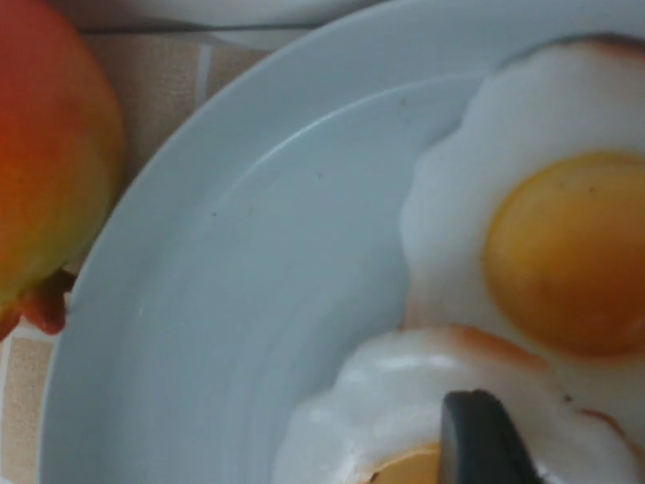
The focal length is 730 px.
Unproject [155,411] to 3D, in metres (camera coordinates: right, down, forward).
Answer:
(-0.040, 0.041, 0.172)

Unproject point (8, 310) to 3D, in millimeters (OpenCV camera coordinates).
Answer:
(-72, 16, 165)

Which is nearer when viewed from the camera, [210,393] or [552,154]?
[552,154]

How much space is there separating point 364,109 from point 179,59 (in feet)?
0.170

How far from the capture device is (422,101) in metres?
0.153

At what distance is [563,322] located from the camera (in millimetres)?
141

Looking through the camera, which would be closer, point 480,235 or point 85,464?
point 480,235

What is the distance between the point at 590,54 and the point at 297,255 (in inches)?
2.80

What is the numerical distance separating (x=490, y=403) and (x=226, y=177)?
3.37 inches

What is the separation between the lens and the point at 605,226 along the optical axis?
0.139 meters

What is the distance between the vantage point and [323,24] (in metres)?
0.163

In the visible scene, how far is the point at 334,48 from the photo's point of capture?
0.152 m

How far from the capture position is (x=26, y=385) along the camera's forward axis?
187 mm

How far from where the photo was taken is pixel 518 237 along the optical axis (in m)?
0.145

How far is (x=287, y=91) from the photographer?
0.158 metres

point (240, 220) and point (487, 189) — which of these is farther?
point (240, 220)

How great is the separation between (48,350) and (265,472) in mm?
66

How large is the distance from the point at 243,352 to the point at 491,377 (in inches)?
2.39

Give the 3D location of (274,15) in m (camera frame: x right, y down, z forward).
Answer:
(-0.011, -0.049, 0.162)

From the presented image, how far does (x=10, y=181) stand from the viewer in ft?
0.464
